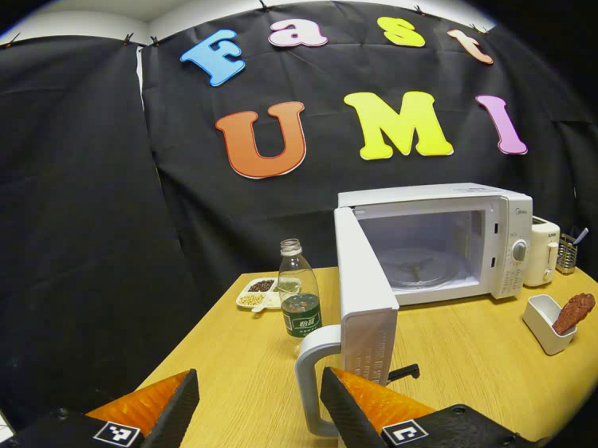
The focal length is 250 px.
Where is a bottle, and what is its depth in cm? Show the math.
Position in the image: (297, 280)
Edges: (279, 298), (318, 290)
Size in the image = sqrt((318 - 279)^2 + (298 - 290)^2) = 40 px
Actual size ≈ 5.6 cm
Depth = focal length * actual size / size in the image = 250 * 5.6 / 40 = 35.0 cm
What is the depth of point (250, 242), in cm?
82.8
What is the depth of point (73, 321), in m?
0.560
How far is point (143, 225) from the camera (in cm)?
73.2
